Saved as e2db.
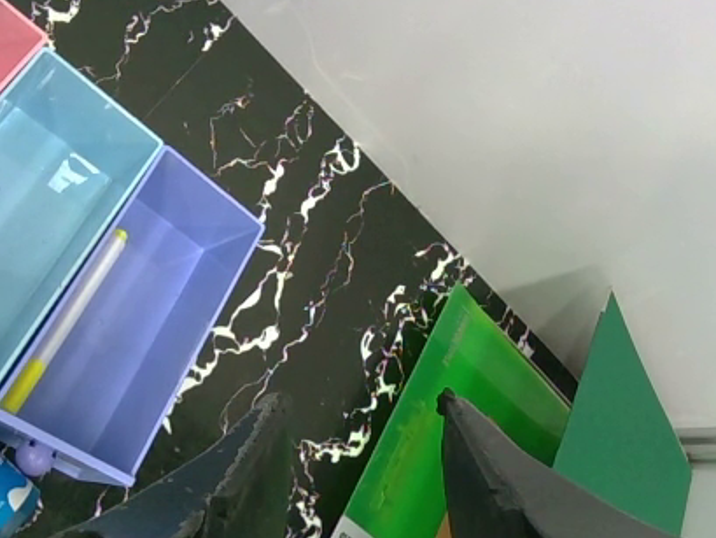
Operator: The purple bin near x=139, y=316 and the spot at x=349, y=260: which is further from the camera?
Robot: the spot at x=349, y=260
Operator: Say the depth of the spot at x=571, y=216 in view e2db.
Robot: 53.1 cm
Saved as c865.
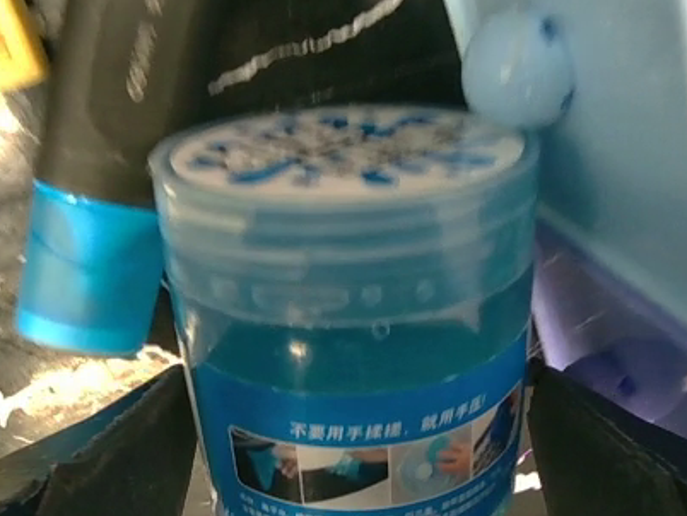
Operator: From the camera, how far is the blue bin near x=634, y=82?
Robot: 8.4 cm
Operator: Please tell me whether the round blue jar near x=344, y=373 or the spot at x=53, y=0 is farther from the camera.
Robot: the spot at x=53, y=0
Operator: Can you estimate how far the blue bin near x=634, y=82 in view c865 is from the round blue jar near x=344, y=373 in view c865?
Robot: 5.6 cm
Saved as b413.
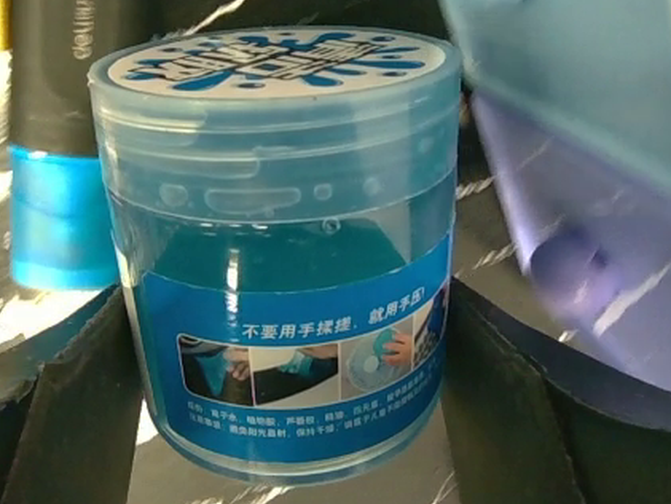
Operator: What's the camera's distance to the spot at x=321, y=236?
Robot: 9.0 cm
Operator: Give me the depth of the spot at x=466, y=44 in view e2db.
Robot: 45.8 cm
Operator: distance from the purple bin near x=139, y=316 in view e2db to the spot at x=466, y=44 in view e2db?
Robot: 27.2 cm
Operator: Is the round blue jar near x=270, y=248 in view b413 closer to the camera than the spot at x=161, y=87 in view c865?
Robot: yes
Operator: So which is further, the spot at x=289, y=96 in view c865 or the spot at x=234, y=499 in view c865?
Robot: the spot at x=289, y=96 in view c865
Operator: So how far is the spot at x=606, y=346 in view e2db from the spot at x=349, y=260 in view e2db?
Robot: 20.8 cm
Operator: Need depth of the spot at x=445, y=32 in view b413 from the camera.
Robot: 15.0 cm
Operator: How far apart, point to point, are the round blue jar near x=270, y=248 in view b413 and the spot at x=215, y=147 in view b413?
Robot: 1.7 cm
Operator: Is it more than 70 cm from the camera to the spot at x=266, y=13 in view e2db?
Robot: no
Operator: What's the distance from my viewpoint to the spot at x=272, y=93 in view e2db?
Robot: 53.0 cm
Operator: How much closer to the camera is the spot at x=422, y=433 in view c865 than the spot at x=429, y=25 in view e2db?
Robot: 35.5 cm
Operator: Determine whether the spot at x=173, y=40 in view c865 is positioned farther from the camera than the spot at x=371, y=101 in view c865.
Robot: no
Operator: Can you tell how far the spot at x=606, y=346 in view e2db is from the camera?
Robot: 51.6 cm
